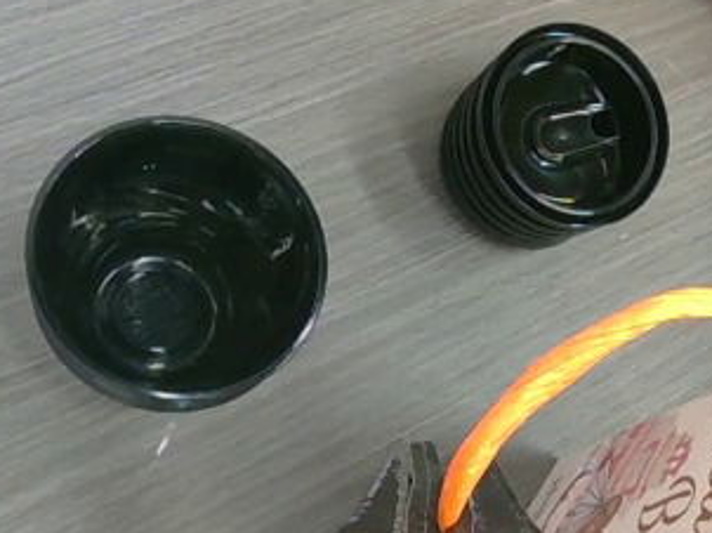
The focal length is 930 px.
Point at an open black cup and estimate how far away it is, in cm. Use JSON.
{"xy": [173, 260], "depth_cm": 35.9}
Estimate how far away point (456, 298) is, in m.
0.449
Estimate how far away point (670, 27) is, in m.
0.527
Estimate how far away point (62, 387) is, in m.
0.375
